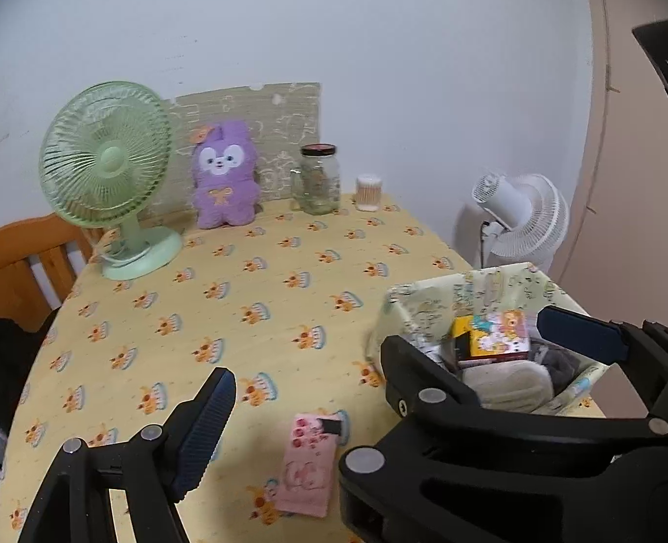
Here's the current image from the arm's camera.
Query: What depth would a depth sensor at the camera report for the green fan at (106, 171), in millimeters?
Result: 299
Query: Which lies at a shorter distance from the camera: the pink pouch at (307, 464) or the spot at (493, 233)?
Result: pink pouch at (307, 464)
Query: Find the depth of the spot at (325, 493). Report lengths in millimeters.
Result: 183
